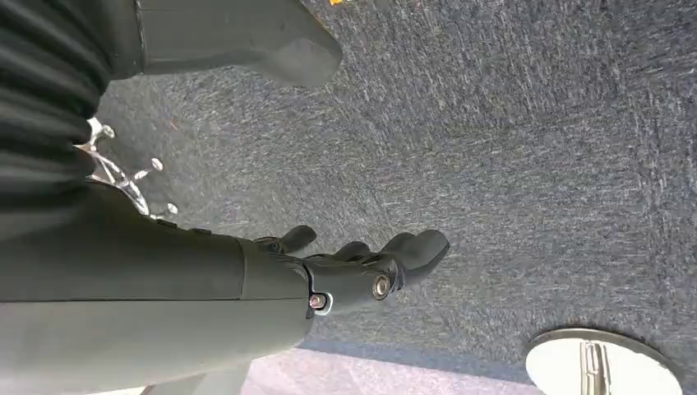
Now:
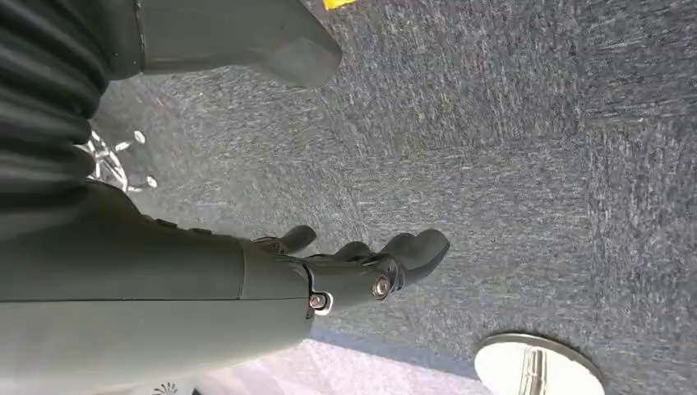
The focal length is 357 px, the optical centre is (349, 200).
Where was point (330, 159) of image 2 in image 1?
[349, 161]
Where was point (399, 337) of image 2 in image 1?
[440, 345]
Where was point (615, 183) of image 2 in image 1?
[667, 146]
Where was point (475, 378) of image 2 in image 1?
[528, 382]
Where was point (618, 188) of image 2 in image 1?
[672, 152]
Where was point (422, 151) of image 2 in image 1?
[447, 140]
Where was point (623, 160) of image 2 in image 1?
[675, 119]
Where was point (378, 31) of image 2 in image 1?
[388, 19]
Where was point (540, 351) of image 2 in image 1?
[598, 345]
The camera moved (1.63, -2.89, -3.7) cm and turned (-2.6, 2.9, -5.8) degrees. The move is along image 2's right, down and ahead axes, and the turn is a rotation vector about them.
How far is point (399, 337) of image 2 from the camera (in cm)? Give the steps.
In image 1: (440, 345)
Lens distortion: small
With the camera's turn undone = (440, 345) rotated by (2.6, -2.9, 5.8) degrees = (406, 332)
Disparity in x = 406 - 399 = 7 px, too small to triangulate
Depth ~ 116.1 cm
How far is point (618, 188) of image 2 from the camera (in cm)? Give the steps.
In image 1: (672, 152)
Lens distortion: small
With the camera's turn undone = (672, 152) rotated by (2.6, -2.9, 5.8) degrees = (646, 169)
Disparity in x = 646 - 618 = 28 px
Pixels from centre = 646 - 349 = 297 px
Depth = (focal length * move right - pixels from centre * move ahead) / disparity = (357 * 1.63 - 297 * (-3.7)) / 28 = (581.91 - (-1098.9)) / 28 = 1680.81 / 28 = 60.0 cm
